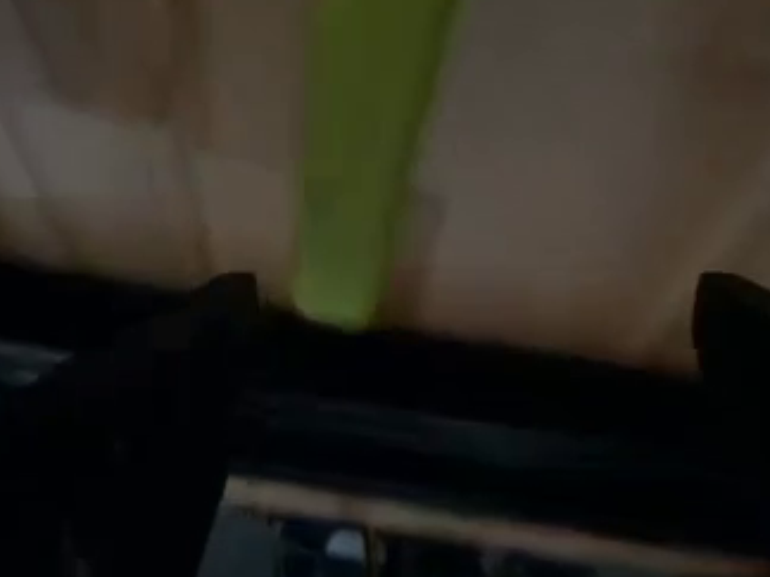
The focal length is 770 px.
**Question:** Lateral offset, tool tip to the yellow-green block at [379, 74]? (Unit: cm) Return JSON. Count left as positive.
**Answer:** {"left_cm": 1.5}

